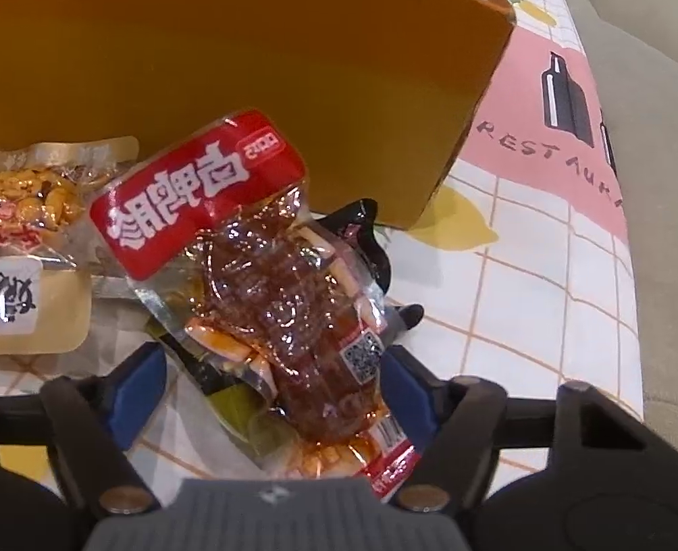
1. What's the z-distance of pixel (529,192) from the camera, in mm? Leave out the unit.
277
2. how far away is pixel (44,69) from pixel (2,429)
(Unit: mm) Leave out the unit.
150
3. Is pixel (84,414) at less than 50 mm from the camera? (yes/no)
no
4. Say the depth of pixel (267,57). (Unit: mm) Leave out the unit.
162
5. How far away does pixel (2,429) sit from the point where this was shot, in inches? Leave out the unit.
2.9
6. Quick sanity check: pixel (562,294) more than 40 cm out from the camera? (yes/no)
no
